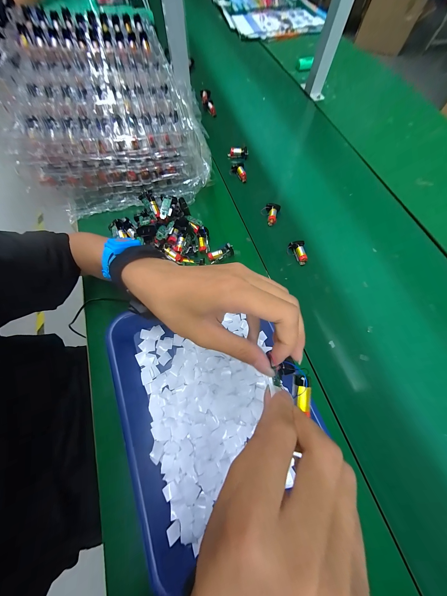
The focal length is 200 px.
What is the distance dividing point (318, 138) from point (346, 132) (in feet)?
0.292

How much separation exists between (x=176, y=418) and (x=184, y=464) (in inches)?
2.22

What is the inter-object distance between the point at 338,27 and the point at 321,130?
0.227 metres

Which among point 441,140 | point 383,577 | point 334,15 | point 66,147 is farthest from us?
point 441,140

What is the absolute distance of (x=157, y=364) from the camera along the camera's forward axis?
32.1 centimetres

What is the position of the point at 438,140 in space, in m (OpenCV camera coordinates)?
(0.625, -0.458, 0.593)

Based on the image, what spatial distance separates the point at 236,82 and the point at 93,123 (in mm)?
840

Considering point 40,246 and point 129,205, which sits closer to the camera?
point 40,246

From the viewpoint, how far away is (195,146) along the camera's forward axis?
410 mm

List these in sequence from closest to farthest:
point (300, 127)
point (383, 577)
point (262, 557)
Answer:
1. point (262, 557)
2. point (383, 577)
3. point (300, 127)

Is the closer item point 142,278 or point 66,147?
point 142,278

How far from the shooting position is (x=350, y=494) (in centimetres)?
10.4

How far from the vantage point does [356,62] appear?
0.719 metres

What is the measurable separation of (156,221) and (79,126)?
21.0 centimetres

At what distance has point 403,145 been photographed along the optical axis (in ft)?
2.092

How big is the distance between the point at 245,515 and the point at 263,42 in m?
1.330

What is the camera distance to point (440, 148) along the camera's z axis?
23.31 inches

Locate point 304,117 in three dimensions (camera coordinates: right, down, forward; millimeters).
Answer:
(295, -657, 743)

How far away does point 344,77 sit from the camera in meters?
0.728

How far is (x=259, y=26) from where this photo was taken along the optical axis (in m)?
0.893

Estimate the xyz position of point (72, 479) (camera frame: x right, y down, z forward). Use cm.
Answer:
(-23.5, 28.2, 31.0)

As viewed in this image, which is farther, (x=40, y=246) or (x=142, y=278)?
(x=40, y=246)

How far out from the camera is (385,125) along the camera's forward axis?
0.659 m
